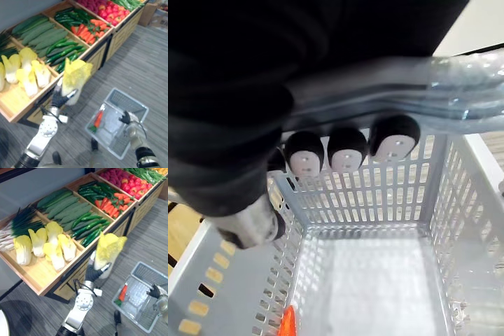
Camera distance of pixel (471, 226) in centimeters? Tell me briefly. Estimated at 18.1 cm.
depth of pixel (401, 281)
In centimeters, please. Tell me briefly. 30.6 cm, roughly.
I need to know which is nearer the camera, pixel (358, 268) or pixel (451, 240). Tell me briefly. Looks like pixel (451, 240).
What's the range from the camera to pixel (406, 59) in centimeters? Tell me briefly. Looks like 6.9 cm.
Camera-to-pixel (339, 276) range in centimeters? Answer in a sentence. I'd say 32.7 cm.
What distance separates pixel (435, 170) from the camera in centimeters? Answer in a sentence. It's about 26.5 cm away.
